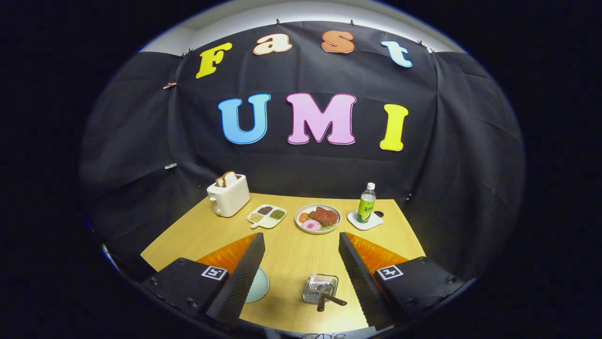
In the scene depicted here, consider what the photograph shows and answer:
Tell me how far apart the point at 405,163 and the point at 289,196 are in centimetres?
76.2

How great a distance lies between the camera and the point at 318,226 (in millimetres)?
615

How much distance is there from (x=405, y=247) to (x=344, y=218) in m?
0.33

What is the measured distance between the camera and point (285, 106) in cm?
73.7

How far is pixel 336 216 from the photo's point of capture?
26.00 inches

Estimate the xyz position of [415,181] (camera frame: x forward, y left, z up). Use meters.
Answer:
(0.827, -0.734, -0.043)

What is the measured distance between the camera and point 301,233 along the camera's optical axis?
0.59 metres

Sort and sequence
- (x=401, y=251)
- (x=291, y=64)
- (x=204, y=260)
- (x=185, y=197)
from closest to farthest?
(x=204, y=260)
(x=401, y=251)
(x=291, y=64)
(x=185, y=197)

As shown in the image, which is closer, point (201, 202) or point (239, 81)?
point (239, 81)

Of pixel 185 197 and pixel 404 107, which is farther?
pixel 185 197

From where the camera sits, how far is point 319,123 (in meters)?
0.76

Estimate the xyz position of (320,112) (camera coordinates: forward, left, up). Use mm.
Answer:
(731, -79, 375)

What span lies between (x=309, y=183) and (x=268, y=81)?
723 millimetres

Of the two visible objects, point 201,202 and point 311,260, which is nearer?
point 311,260

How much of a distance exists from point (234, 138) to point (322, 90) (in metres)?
0.59

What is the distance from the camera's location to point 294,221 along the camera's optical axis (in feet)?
2.22

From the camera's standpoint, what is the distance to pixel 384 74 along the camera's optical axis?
0.57m

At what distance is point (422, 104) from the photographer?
610 mm

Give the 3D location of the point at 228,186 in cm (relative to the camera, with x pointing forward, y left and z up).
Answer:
(69.1, 37.2, -6.1)

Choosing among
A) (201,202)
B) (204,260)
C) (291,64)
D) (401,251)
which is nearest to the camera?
(204,260)

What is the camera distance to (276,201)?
869 millimetres

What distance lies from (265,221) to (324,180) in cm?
43.3

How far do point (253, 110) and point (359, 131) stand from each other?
1.952 feet
